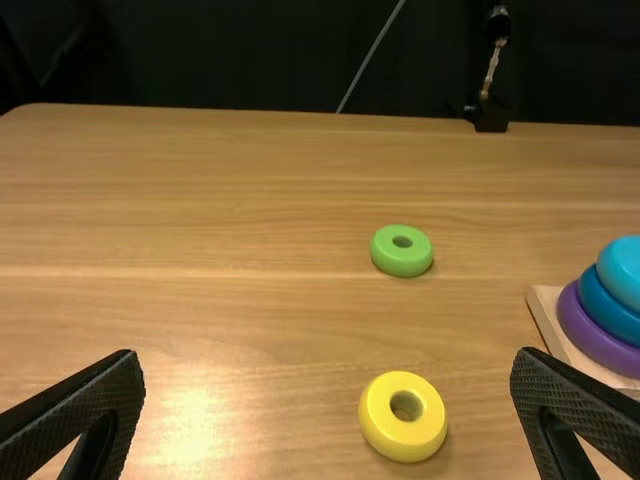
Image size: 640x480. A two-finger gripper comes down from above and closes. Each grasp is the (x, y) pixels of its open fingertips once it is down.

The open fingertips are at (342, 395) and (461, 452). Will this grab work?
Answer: Yes

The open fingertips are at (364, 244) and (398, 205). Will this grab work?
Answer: No

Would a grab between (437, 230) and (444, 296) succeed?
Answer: No

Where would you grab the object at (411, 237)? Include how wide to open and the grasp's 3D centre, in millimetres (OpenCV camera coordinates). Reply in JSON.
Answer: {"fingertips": [[358, 246], [444, 266]], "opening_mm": 74, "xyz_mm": [65, 16, 333]}

